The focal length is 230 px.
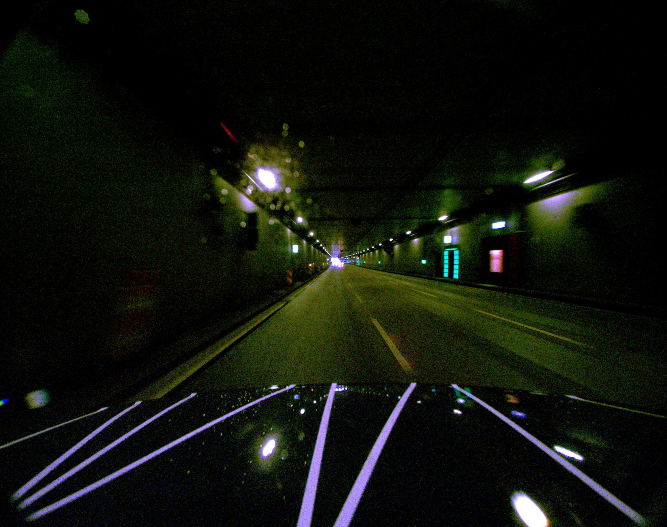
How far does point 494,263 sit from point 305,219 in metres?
12.6

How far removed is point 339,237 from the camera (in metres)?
32.7

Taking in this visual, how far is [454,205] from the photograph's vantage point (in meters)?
14.8

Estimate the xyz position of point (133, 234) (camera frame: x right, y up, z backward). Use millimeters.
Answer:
(-3496, 551, -4071)

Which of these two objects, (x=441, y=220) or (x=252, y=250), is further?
(x=441, y=220)

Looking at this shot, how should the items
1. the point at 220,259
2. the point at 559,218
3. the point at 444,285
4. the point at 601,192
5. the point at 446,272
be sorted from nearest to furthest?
the point at 220,259
the point at 601,192
the point at 559,218
the point at 444,285
the point at 446,272

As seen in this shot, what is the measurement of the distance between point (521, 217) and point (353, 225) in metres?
12.3

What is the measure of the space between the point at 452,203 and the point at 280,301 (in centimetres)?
1176

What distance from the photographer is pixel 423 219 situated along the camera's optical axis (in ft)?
65.2

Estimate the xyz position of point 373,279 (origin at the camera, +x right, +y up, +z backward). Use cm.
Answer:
(358, -119, -2168)

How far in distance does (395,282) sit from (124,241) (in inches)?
619

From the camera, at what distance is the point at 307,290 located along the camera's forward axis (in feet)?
49.2

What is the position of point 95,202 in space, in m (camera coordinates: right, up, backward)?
(-3.50, 0.92, -3.42)

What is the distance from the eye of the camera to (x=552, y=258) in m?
9.76

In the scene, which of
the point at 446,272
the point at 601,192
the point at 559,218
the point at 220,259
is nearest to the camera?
the point at 220,259

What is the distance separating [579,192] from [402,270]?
23.3 metres

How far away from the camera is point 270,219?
41.2 feet

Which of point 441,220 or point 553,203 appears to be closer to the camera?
point 553,203

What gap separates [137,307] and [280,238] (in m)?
11.5

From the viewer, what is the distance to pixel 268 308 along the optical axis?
8675 millimetres

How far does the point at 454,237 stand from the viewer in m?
17.8

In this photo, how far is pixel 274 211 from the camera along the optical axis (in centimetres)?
1300

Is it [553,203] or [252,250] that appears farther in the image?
[553,203]
